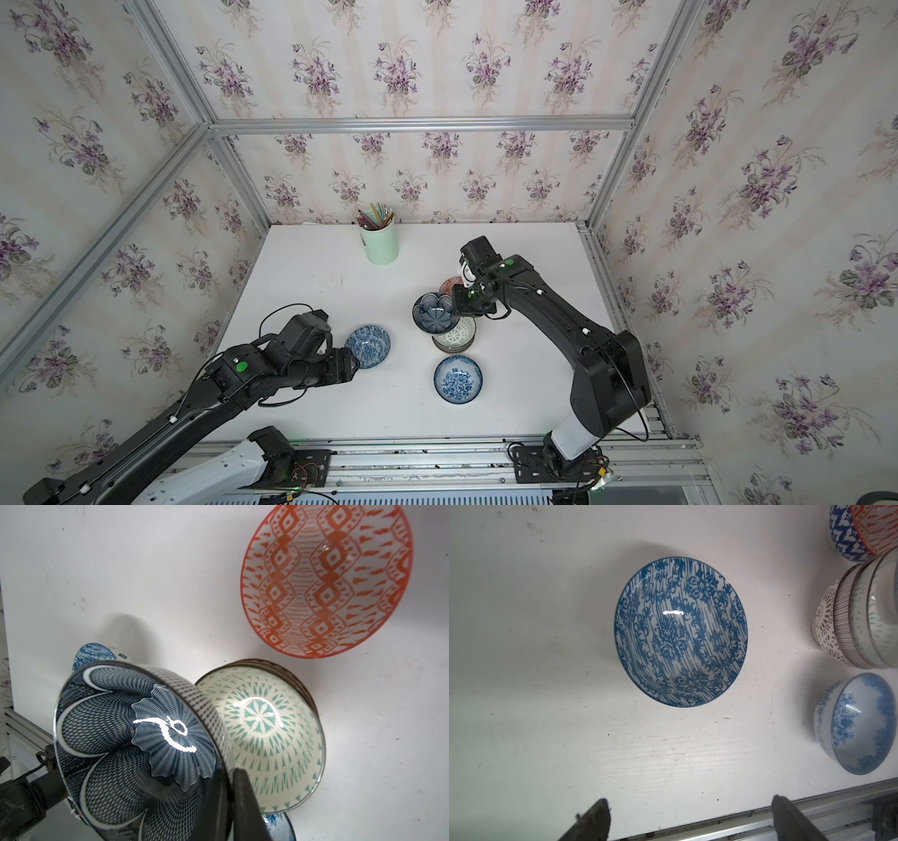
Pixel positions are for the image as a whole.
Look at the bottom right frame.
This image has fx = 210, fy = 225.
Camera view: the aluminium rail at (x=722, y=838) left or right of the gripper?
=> right
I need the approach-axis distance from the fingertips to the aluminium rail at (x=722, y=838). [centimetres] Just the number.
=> 9.6
